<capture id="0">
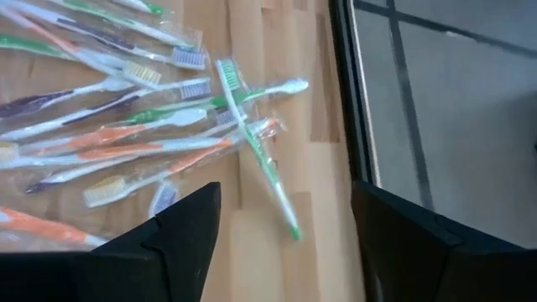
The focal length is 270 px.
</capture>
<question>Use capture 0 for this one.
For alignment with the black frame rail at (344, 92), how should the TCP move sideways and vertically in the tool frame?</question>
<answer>82 mm right, 5 mm up</answer>
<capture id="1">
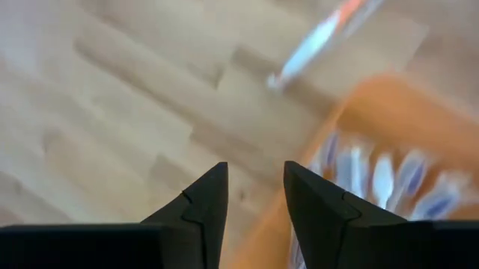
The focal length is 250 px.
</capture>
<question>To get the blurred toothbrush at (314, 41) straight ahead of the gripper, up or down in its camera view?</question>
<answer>up</answer>
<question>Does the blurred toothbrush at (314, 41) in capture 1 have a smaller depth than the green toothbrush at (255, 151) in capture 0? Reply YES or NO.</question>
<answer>YES</answer>
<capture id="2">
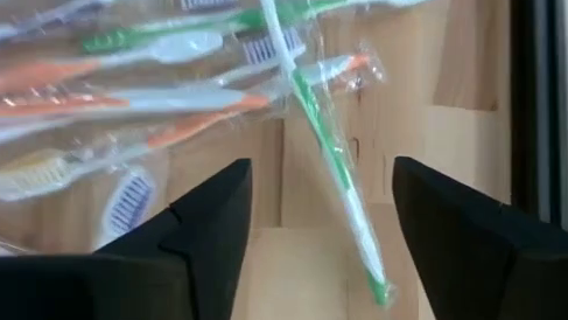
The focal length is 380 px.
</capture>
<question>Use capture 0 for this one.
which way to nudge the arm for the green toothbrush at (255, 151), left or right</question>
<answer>left</answer>
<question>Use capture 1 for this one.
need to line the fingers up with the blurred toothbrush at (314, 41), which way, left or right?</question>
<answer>right</answer>
